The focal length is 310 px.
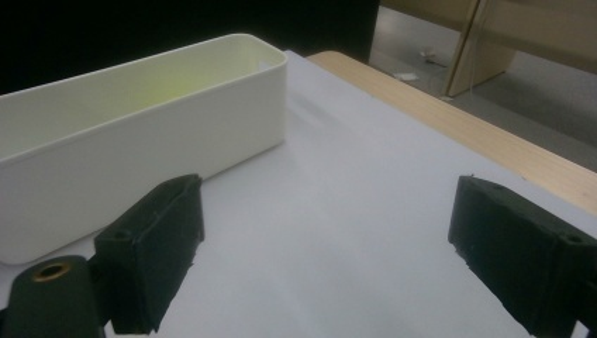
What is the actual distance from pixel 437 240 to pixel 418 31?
8.441ft

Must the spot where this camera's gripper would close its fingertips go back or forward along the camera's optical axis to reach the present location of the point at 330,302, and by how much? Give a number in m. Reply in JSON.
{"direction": "forward", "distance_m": 0.105}

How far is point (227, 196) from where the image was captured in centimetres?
28.9

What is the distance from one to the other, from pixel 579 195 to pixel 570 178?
0.087ft

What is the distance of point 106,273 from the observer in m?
0.061

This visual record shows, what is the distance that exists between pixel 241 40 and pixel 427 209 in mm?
259

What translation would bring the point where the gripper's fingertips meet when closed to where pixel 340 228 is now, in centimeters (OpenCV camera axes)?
(2.7, 4.5, 14.9)

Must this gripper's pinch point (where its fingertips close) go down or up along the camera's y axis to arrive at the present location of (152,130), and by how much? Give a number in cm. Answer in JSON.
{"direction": "up", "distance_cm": 3.6}

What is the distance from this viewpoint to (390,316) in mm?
210

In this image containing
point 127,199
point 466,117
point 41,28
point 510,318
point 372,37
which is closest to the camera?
point 510,318

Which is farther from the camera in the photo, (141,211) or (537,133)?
(537,133)

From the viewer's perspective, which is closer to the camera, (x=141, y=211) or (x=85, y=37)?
(x=141, y=211)

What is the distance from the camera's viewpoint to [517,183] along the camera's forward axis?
11.72 inches

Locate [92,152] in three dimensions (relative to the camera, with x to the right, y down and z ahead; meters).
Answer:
(-0.148, -0.011, 0.218)

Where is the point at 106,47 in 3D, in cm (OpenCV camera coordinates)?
(-56.9, -36.1, 90.2)

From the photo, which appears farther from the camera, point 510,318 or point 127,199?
point 127,199

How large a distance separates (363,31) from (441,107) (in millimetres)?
1038

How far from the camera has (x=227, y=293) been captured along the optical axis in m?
0.222

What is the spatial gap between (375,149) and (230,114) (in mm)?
161

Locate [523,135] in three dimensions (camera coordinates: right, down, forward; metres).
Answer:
(1.085, -0.158, 1.463)

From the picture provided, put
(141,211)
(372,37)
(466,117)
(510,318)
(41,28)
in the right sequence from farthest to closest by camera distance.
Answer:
(372,37) > (41,28) > (466,117) > (510,318) > (141,211)

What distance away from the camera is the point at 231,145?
0.295 m

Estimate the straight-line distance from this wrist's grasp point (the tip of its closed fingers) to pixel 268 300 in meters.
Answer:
0.141

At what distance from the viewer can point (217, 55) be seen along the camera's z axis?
1.088ft

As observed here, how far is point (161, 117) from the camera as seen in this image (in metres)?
0.235

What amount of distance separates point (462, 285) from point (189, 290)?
0.661 feet

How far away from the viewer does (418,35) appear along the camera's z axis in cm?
234.1
